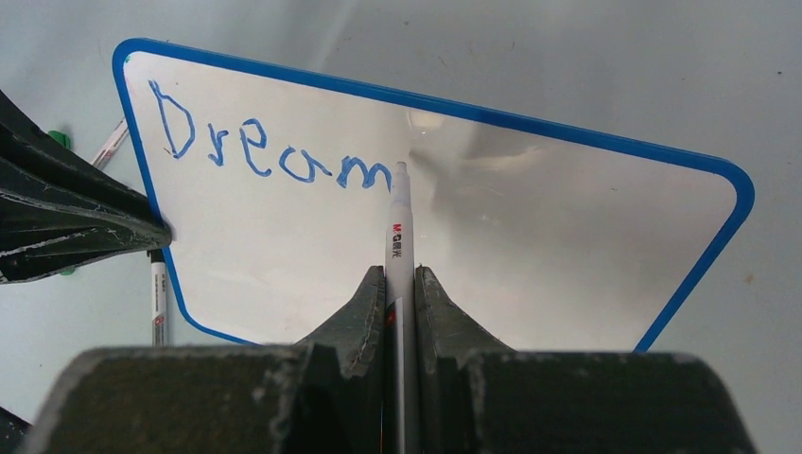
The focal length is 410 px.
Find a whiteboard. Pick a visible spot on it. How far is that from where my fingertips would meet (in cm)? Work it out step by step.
Where the fingertips would meet: at (403, 275), depth ~ 14.9 cm
Whiteboard: at (577, 221), depth ~ 18.6 cm
Ahead = object depth - fingertip depth = 18.6 - 14.9 = 3.7 cm
Right of the fingertips ~ 8.0 cm
Down from the fingertips ~ -2.0 cm
Total distance = sqrt(ahead**2 + right**2 + down**2) = sqrt(3.7**2 + 8.0**2 + (-2.0)**2) = 9.0 cm
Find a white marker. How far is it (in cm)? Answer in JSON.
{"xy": [399, 257], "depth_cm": 13.6}
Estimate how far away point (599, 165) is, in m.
0.171
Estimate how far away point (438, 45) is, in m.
0.387
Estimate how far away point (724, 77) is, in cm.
34.9
